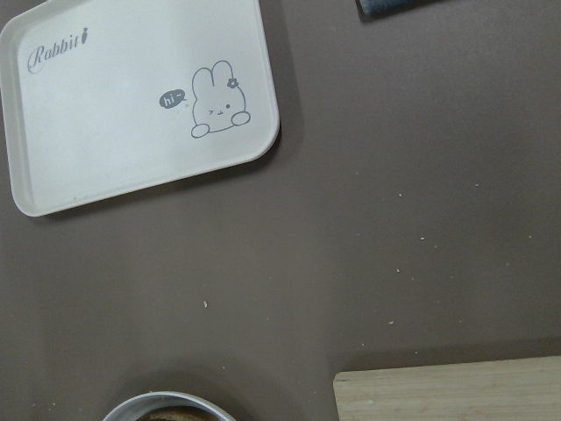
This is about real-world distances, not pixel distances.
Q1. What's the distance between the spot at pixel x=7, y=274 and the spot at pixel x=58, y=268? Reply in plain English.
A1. Somewhere around 0.078 meters.

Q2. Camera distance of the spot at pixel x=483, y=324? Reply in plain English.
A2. Somewhere near 0.303 meters.

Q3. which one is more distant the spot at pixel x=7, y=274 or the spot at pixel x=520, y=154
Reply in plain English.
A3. The spot at pixel x=7, y=274 is further.

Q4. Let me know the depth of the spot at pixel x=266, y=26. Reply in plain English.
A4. 0.375 meters from the camera.

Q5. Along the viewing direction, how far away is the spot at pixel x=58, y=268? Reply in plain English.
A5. Roughly 0.442 meters.

